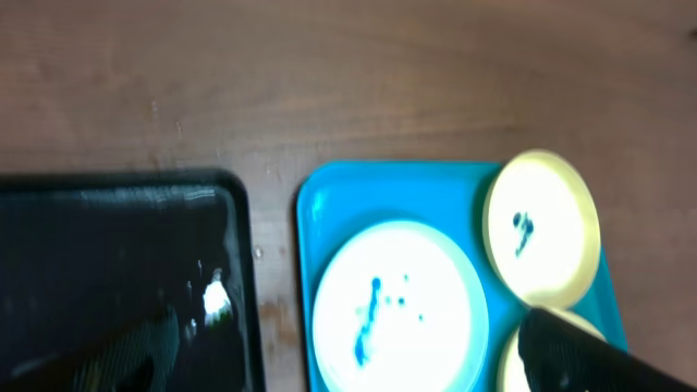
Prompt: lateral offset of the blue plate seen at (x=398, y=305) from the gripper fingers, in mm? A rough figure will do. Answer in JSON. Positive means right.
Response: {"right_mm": 47}

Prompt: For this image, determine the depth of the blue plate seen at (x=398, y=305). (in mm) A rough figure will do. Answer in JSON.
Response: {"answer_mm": 347}

